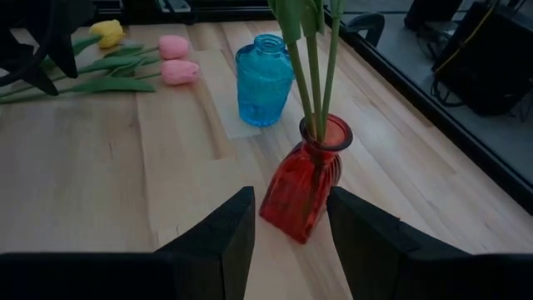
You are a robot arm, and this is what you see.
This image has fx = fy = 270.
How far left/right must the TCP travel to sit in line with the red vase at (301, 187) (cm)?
Right 1.4 centimetres.

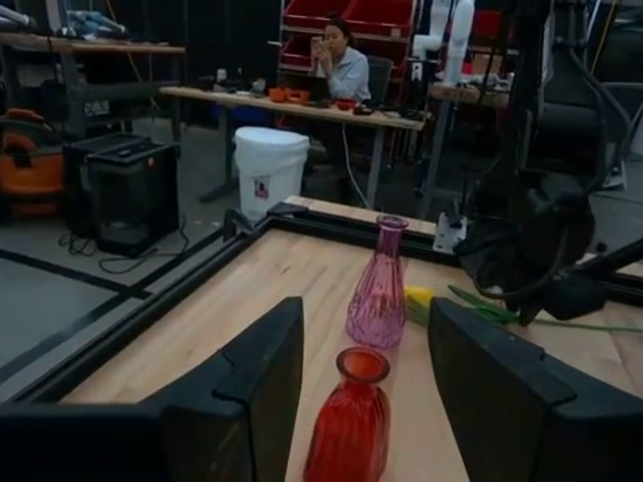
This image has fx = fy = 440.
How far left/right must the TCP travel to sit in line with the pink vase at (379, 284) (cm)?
Right 4.1 centimetres.

